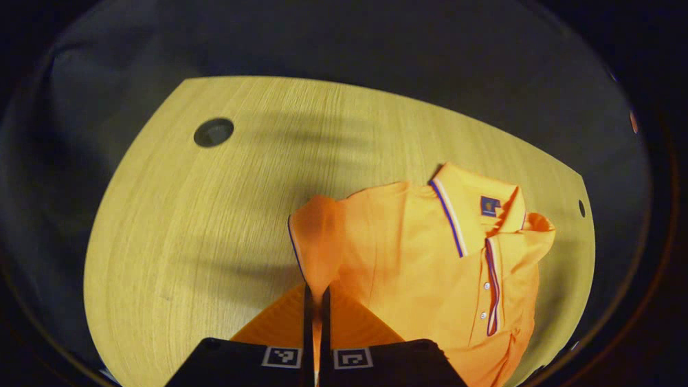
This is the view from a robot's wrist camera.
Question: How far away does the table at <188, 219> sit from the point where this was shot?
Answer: ~19.4 centimetres.

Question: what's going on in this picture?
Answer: a gripper is holding part of an orange polo shirt that's lying on a light wooden table.

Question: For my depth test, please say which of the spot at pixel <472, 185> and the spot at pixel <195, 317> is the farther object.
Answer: The spot at pixel <472, 185>.

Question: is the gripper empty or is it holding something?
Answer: holding some fabric

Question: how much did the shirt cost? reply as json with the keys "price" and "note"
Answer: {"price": null, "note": "can't tell the price from the photo"}

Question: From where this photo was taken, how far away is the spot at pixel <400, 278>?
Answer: ~19.8 centimetres.

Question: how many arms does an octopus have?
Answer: an octopus has eight arms.

